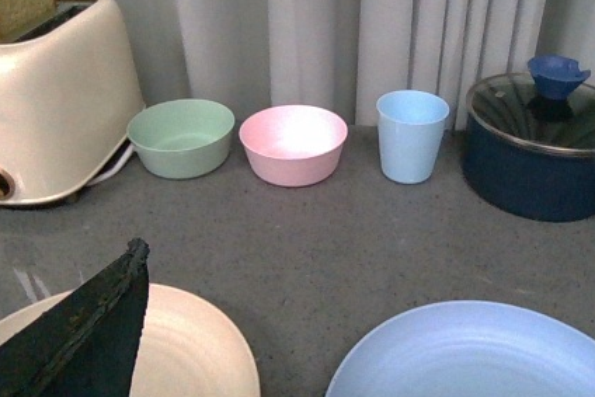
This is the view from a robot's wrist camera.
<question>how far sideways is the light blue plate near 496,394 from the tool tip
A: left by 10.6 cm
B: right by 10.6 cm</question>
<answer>B: right by 10.6 cm</answer>
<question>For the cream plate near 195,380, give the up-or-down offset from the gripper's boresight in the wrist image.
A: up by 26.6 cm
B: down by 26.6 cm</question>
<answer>B: down by 26.6 cm</answer>
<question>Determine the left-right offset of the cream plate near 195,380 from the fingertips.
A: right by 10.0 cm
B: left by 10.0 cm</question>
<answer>B: left by 10.0 cm</answer>
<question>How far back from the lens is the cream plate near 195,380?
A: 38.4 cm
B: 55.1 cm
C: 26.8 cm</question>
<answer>A: 38.4 cm</answer>
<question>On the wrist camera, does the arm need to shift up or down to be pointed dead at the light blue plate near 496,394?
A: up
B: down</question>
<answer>B: down</answer>
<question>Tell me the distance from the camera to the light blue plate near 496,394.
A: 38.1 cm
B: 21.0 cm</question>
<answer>A: 38.1 cm</answer>
